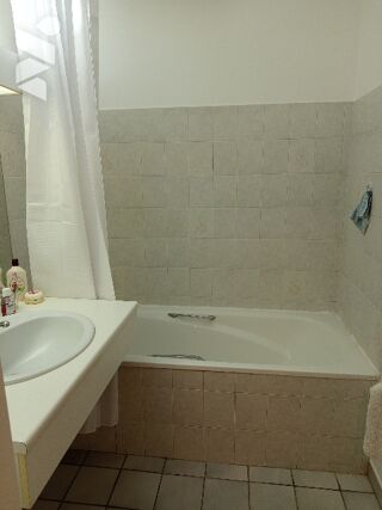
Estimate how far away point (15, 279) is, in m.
1.540
